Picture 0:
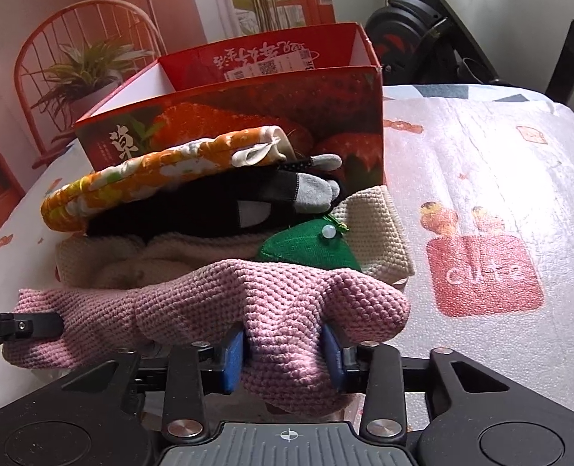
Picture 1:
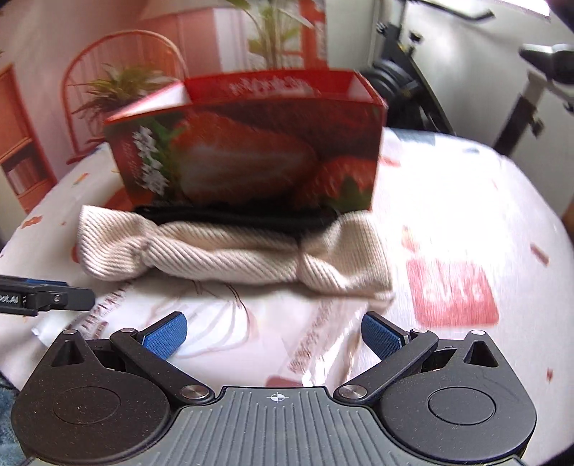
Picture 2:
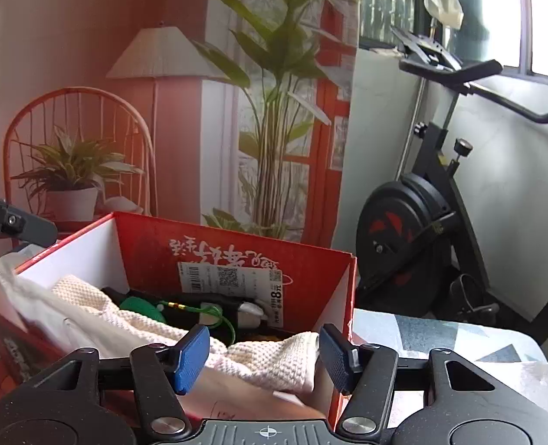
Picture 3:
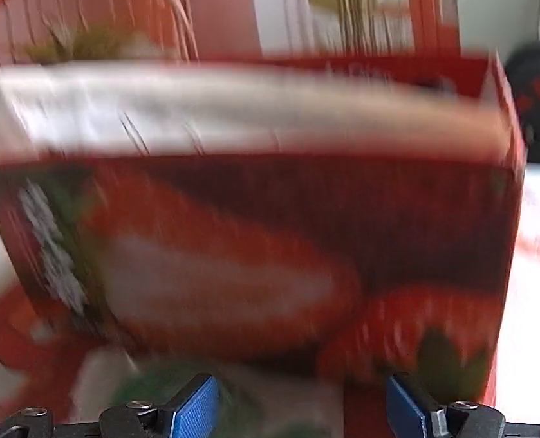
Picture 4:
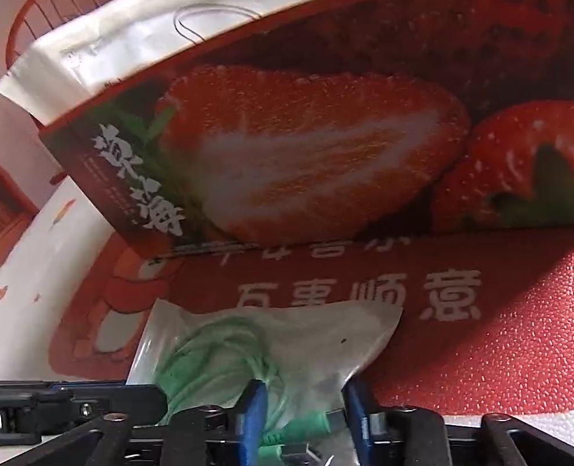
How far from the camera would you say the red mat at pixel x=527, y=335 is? 15.5 centimeters.
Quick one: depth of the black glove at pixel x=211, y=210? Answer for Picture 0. Roughly 23.5 centimeters from the viewpoint.
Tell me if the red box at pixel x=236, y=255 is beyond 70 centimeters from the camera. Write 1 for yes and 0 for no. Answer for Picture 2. 0
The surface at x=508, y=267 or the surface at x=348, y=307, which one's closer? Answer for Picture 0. Closer: the surface at x=348, y=307
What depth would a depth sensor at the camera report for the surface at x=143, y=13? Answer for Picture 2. That's 58.3 centimeters.
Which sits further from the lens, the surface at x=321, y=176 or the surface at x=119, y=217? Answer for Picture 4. The surface at x=119, y=217 lies farther out.
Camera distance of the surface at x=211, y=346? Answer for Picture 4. 18.2 centimeters.
